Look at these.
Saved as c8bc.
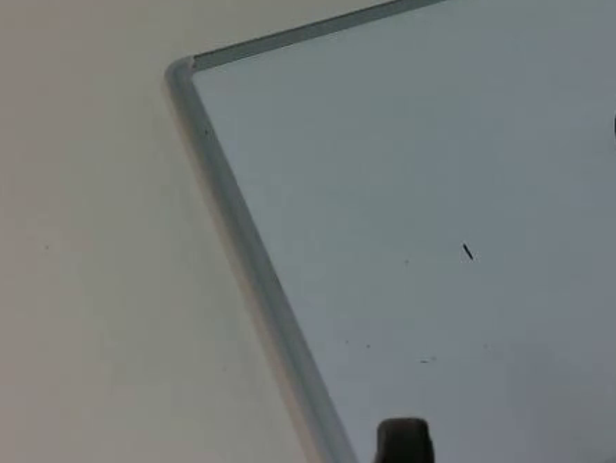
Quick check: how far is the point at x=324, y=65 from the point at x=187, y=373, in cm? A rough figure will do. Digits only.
26

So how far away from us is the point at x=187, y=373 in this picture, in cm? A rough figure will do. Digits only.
45

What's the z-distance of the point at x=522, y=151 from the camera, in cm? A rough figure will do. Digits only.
54

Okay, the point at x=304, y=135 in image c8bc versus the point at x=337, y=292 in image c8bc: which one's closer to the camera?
point at x=337, y=292 in image c8bc

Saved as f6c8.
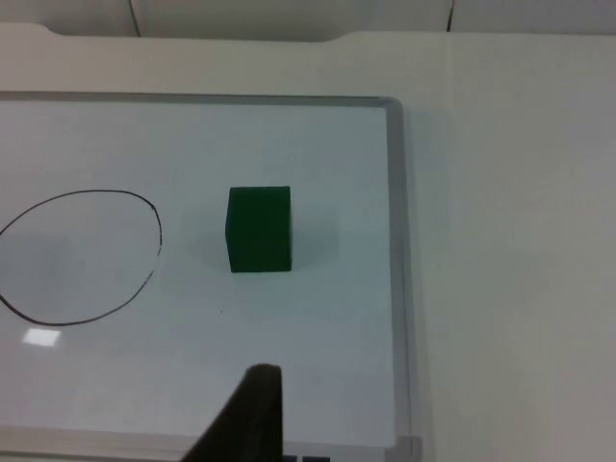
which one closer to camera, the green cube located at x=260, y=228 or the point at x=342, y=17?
green cube located at x=260, y=228

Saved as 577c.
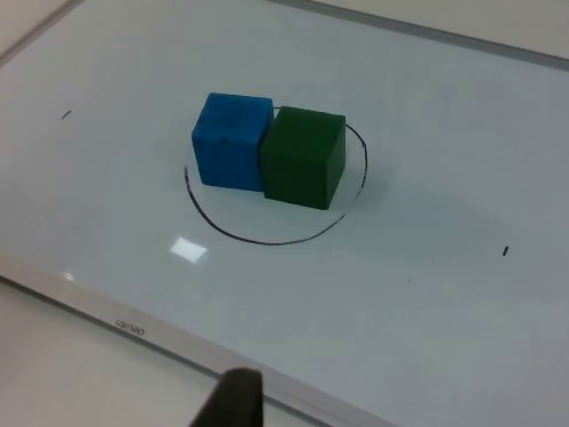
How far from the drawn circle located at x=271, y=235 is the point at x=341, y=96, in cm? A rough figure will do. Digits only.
16

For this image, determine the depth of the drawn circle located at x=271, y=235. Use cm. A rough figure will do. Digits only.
49

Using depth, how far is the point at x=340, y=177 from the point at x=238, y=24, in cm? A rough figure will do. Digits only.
24

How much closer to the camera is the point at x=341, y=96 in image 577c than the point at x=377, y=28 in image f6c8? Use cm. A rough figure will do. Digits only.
14

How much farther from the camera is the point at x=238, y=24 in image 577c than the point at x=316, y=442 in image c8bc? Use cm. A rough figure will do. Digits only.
26

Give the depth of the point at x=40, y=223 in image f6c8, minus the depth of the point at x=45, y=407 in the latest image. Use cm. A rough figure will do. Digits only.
11

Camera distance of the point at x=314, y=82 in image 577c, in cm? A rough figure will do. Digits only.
61

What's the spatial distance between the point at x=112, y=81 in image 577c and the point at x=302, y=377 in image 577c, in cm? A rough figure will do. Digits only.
35

